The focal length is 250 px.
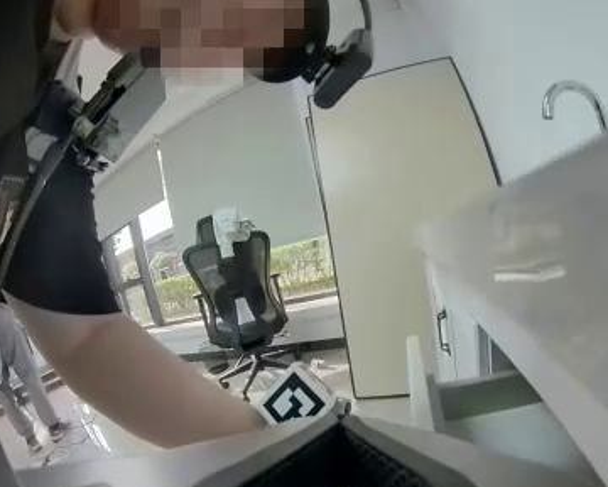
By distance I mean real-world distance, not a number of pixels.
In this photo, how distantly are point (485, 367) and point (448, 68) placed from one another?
162.7 cm

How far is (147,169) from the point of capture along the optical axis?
294.5 cm

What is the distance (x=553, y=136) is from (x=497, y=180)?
51.4cm

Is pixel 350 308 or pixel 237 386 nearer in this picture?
pixel 350 308

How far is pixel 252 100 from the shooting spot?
2.387m

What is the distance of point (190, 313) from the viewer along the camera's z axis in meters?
2.934

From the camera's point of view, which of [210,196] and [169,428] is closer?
[169,428]

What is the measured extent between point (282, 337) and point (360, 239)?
4.160 ft

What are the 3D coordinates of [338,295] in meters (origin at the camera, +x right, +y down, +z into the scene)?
(0.176, 0.265, 1.290)

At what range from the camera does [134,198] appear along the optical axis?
306.7 centimetres

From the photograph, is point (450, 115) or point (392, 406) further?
point (450, 115)

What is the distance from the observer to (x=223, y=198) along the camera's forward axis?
252.8 centimetres

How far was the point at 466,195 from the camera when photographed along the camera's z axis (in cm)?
108.3

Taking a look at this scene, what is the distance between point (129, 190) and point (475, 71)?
3.732m

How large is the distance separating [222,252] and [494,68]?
1580 mm

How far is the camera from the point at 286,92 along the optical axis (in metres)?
2.256

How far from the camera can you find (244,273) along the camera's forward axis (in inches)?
60.78

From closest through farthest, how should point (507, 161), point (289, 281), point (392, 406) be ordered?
1. point (507, 161)
2. point (392, 406)
3. point (289, 281)

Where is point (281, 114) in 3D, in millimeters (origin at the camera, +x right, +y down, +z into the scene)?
(-226, -1179, 2279)

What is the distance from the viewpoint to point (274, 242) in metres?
2.346

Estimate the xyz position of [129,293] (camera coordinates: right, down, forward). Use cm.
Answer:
(-255.6, 63.7, 337.6)

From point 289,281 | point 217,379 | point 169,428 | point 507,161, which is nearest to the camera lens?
point 169,428

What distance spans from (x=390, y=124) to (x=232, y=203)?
167.3 centimetres
